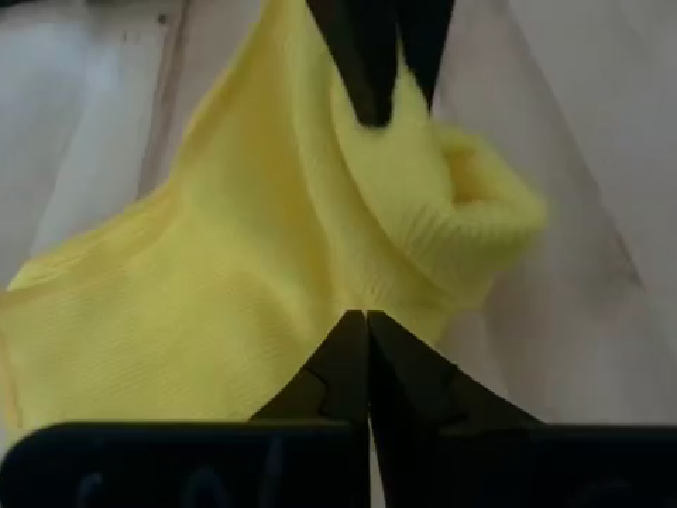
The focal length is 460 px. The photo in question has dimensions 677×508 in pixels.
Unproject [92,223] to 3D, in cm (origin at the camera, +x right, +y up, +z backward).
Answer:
(-10.6, 1.3, -19.5)

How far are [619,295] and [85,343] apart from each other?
0.175 m

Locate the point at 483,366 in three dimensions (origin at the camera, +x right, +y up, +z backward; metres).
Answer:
(0.044, -0.034, -0.139)

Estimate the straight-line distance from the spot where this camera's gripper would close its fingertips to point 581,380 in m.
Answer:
0.069

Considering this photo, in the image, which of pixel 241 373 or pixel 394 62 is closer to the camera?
pixel 394 62

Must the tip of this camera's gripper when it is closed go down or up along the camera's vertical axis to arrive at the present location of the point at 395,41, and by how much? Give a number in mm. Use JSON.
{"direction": "up", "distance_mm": 62}

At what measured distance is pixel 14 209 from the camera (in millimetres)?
207

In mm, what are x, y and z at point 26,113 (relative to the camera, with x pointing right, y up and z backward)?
(-172, 77, -247)

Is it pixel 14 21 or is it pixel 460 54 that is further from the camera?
pixel 14 21

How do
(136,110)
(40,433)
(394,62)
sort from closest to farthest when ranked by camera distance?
(40,433) → (394,62) → (136,110)

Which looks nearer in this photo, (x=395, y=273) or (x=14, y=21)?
(x=395, y=273)

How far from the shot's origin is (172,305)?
15.7cm

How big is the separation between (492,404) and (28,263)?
0.169 m

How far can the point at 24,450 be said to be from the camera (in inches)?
1.31

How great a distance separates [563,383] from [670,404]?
1.09 inches

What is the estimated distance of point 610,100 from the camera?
0.618 ft

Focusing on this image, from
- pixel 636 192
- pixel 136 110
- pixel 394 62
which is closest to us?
pixel 394 62

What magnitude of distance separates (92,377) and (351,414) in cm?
11.9

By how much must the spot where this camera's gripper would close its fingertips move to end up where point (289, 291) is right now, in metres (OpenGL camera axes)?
(-0.023, 0.009, -0.031)

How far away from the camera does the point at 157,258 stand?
167 mm

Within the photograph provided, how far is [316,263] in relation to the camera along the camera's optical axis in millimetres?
138

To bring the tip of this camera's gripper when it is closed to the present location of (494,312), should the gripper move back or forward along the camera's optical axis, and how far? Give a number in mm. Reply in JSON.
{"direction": "forward", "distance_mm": 38}

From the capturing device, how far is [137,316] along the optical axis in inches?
6.15

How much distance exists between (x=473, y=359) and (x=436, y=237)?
0.058 meters

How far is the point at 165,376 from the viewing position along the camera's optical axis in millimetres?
145

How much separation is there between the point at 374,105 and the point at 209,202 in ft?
0.292

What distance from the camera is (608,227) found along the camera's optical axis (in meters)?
0.158
